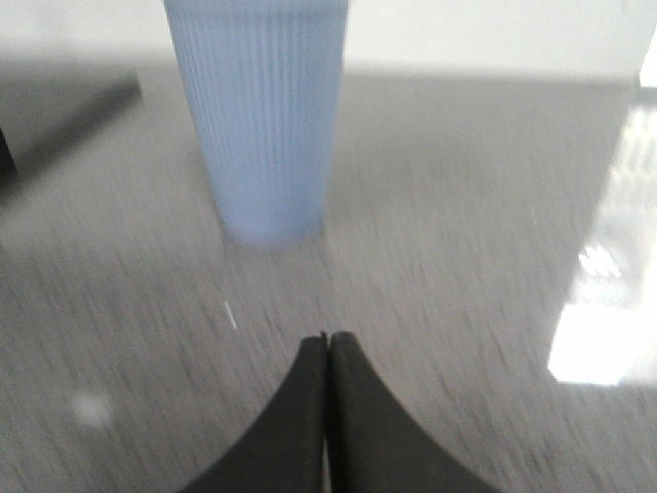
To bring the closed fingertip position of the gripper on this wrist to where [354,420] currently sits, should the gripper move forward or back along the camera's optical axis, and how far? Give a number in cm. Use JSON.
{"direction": "back", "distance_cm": 3.9}

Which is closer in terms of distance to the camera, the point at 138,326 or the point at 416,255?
the point at 138,326

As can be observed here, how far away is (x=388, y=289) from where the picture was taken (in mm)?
235

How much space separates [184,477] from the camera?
157mm

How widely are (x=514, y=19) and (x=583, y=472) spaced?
43.3cm

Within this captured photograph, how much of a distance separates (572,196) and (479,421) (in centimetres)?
19.7

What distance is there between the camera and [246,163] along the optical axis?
231 mm

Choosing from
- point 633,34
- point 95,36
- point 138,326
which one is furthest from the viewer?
point 95,36

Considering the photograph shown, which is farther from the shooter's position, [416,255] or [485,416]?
[416,255]

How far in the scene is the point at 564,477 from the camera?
0.160 meters

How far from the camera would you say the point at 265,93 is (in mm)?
207

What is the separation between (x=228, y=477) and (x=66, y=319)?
0.180 m

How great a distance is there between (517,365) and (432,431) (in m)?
0.049

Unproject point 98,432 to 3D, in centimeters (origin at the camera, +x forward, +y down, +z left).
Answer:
(17.0, 6.6, 7.6)

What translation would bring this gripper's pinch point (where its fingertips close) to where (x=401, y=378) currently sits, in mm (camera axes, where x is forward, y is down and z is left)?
(76, 23, -26)

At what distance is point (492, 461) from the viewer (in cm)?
16.4

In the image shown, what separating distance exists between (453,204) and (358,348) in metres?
0.216

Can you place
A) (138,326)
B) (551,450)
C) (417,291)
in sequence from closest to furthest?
(551,450), (138,326), (417,291)

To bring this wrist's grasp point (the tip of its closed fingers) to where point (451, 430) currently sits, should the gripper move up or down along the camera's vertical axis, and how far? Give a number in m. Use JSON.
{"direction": "down", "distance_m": 0.035}

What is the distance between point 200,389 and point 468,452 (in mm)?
95

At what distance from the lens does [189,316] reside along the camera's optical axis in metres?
0.218

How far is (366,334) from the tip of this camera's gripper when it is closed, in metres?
0.096

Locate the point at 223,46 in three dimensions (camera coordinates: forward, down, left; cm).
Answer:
(19.9, -7.3, 4.0)

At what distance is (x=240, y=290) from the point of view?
0.233 metres

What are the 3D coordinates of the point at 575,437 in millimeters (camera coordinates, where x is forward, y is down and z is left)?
(172, 68, -84)

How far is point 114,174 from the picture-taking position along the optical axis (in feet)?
1.076
